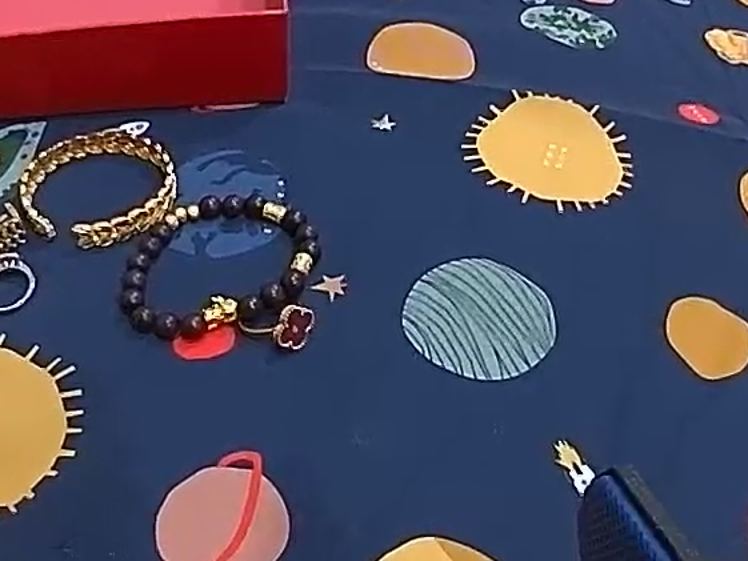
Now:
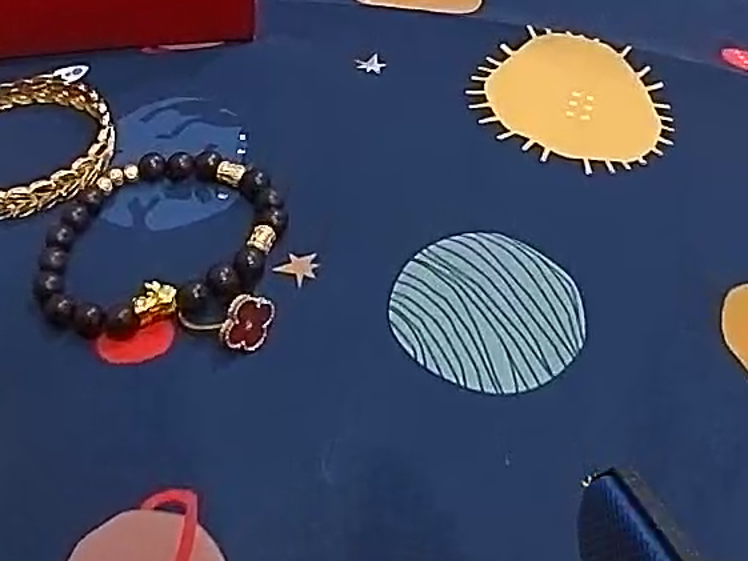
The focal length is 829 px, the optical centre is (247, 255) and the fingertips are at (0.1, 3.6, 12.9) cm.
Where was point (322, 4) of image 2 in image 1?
[340, 72]
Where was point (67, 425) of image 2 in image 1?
[153, 406]
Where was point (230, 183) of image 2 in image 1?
[273, 220]
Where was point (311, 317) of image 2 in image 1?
[343, 323]
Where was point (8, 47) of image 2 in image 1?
[74, 104]
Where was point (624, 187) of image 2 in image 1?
[590, 222]
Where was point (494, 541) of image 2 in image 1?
[486, 489]
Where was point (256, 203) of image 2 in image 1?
[296, 236]
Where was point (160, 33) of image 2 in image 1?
[206, 96]
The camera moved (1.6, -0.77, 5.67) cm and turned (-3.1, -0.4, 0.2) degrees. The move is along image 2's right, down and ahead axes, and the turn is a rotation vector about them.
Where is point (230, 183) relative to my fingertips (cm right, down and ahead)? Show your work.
Same point in image 1: (273, 220)
Lens distortion: small
Without the rotation = (273, 220) rotated by (3.1, 0.4, -0.2) degrees = (279, 175)
Disparity in x = 279 − 230 = 49 px
Pixels from centre = 279 − 247 = 32 px
Depth = (focal length × move right − pixels from centre × move ahead) ÷ disparity = (829 × 1.6 − 32 × 5.67) ÷ 49 = (1326.4 − 181.44) ÷ 49 = 1144.96 ÷ 49 = 23.4 cm
Right of the camera = (x − centre x) × depth ÷ focal length = (230 − 247) × 23.4 ÷ 829 = -0.5 cm
Down from the camera = (y − centre y) × depth ÷ focal length = (183 − 255) × 23.4 ÷ 829 = -2.0 cm
From the fingertips = (right, down, depth) − fingertips = (-0.5, -2.0, 23.4) − (0.1, 3.6, 12.9) = (-0.6, -5.6, 10.5) cm
Between the fingers? no
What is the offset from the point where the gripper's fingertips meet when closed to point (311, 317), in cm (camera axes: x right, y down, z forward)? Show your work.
Same point in image 1: (343, 323)
Lens distortion: small
Without the rotation = (343, 323) rotated by (3.1, 0.4, -0.2) degrees = (349, 278)
Disparity in y = 278 − 317 = -39 px
Pixels from centre = 278 − 255 = 23 px
Depth = (focal length × move down − pixels from centre × move ahead) ÷ disparity = (829 × (-0.77) − 23 × 5.67) ÷ (-39) = (-638.33 − 130.41) ÷ (-39) = -768.74 ÷ (-39) = 19.7 cm
Right of the camera = (x − centre x) × depth ÷ focal length = (311 − 247) × 19.7 ÷ 829 = 1.5 cm
Down from the camera = (y − centre y) × depth ÷ focal length = (317 − 255) × 19.7 ÷ 829 = 1.5 cm
From the fingertips = (right, down, depth) − fingertips = (1.5, 1.5, 19.7) − (0.1, 3.6, 12.9) = (1.4, -2.1, 6.8) cm
Between the fingers? no
